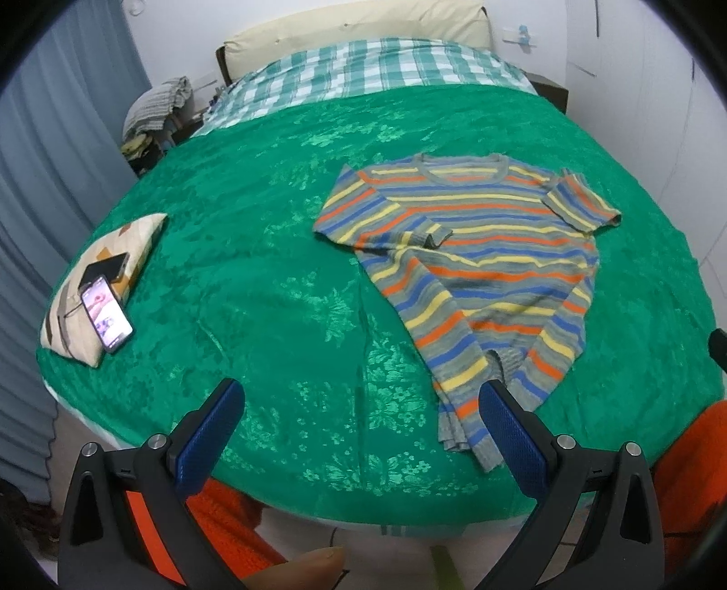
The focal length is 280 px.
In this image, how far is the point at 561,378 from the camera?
22.7 cm

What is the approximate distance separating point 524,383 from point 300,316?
262mm

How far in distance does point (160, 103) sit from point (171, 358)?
2.095 m

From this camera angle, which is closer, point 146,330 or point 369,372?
point 369,372

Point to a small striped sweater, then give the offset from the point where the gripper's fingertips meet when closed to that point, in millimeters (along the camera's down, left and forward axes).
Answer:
[472,268], offset (-75, -139, 193)

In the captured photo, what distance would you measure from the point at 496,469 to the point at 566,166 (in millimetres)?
584

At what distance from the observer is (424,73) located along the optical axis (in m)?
0.930

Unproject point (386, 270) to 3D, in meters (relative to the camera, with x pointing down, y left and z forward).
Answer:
(-0.039, -0.034, 0.349)

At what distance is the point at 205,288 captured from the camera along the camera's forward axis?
15.40 inches

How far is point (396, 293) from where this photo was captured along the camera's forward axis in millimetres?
328

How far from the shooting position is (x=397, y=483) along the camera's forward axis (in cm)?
21.9

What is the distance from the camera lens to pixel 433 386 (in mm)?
262

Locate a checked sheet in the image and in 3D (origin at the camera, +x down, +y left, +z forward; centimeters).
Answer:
(363, 68), at (-114.0, -2.0, 101.8)

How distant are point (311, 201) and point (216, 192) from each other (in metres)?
0.287

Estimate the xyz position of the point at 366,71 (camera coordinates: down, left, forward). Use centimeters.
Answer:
(-110.6, -3.5, 101.1)

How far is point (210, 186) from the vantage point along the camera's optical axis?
23.52 inches

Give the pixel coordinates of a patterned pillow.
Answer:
[68,327]

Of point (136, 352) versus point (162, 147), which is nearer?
point (136, 352)

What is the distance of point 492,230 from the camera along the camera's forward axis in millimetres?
359

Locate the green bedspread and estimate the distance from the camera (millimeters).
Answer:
[255, 282], 381 millimeters
